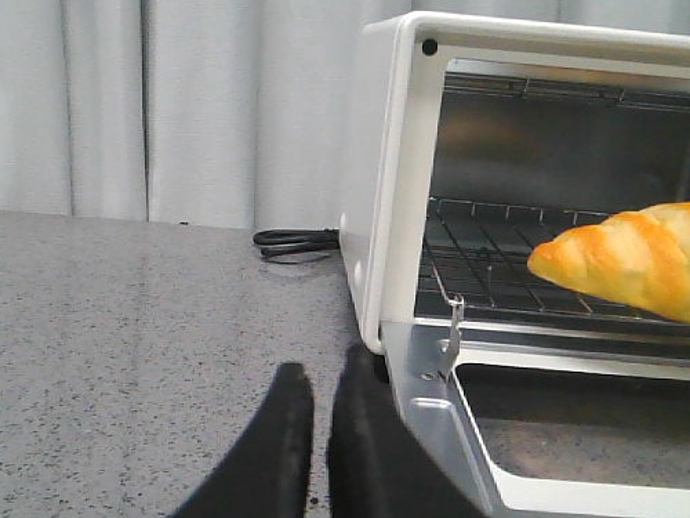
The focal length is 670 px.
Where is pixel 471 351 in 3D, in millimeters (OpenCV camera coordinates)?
(65, 47, 355)

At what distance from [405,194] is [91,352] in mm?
208

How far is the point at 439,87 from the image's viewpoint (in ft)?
1.088

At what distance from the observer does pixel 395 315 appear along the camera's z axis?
0.375 metres

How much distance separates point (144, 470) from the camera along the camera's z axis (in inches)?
11.94

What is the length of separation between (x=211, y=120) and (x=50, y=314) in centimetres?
27.4

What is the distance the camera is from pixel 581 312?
384 mm

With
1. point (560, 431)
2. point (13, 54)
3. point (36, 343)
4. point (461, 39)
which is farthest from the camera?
point (13, 54)

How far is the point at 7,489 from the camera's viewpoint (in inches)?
11.12

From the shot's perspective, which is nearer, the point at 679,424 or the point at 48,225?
the point at 679,424

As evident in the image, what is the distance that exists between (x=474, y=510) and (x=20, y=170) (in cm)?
68.3

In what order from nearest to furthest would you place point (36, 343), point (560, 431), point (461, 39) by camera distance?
1. point (461, 39)
2. point (560, 431)
3. point (36, 343)

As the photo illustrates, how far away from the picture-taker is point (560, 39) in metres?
0.322

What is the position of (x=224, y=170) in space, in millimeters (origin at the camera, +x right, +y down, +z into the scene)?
(-121, -88, 670)

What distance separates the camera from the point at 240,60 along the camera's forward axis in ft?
2.103

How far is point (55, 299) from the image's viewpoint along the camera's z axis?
1.547 feet

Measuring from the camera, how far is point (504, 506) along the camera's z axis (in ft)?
0.795

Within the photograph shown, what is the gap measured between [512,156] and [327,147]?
201 millimetres

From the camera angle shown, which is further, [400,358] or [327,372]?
[327,372]

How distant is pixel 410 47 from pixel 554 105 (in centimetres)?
25.9

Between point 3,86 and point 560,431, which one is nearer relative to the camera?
point 560,431

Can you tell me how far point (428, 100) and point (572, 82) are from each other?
0.082m

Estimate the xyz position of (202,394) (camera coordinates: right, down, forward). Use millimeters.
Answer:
(-77, 73, 370)
